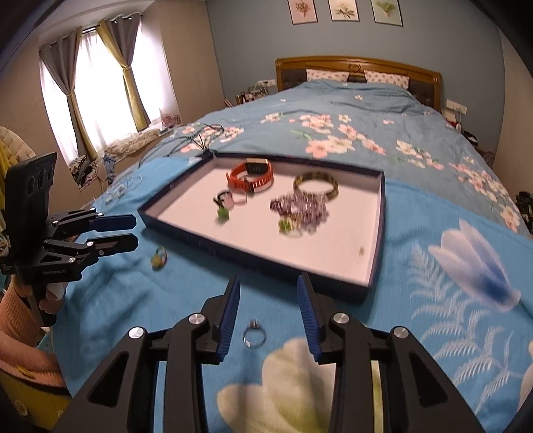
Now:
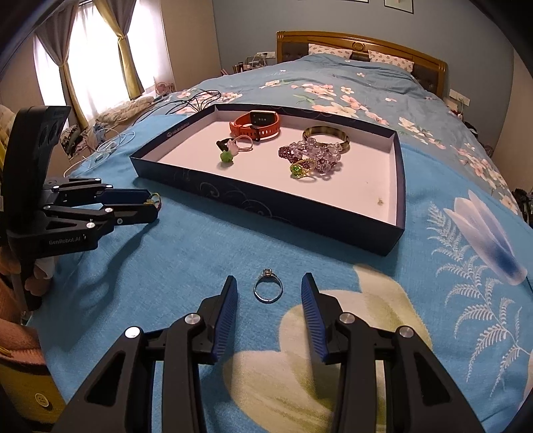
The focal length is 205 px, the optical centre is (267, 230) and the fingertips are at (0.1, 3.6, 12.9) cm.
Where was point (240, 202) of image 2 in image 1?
[234, 259]
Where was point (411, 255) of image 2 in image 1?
[387, 302]
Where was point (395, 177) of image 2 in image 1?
[378, 224]
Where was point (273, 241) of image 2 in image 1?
[261, 295]
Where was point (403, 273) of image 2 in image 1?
[376, 323]
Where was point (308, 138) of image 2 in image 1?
[297, 188]
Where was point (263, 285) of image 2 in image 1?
[251, 333]
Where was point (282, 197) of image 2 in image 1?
[265, 262]
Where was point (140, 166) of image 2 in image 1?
[146, 218]
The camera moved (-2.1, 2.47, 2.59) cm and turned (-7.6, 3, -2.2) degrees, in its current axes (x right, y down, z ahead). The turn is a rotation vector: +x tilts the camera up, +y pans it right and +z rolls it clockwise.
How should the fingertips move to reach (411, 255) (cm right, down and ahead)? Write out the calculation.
Match in image 1: (387, 302)
Lens distortion: too large to triangulate
Depth by eye ≈ 13.0 cm
Right of the camera ≈ 11.2 cm
Down from the camera ≈ 1.9 cm
From the fingertips = (right, down, depth) - fingertips = (11.2, 1.9, 13.0) - (0.1, 3.6, 12.9) = (11.1, -1.7, 0.1) cm
Is that point where the fingertips would close? no
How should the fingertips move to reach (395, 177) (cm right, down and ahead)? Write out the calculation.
Match in image 1: (378, 224)
Lens distortion: too large to triangulate
Depth by eye ≈ 16.9 cm
Right of the camera ≈ 12.7 cm
Down from the camera ≈ -5.3 cm
From the fingertips = (right, down, depth) - fingertips = (12.7, -5.3, 16.9) - (0.1, 3.6, 12.9) = (12.6, -8.9, 4.0) cm
Is that point where the fingertips would close? no
